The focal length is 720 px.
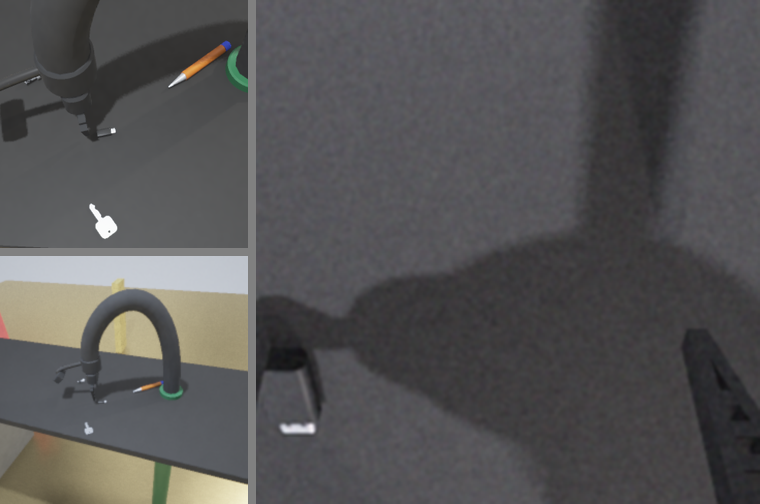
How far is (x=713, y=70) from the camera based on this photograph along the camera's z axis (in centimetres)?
11.1

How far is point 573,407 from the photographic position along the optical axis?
0.593 feet

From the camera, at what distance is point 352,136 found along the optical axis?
116 mm

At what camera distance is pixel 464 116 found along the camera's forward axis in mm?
115

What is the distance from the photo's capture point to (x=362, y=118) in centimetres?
11.4

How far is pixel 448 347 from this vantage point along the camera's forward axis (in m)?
0.16

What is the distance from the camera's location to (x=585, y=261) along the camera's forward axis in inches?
5.57

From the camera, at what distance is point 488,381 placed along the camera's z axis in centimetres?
17.1
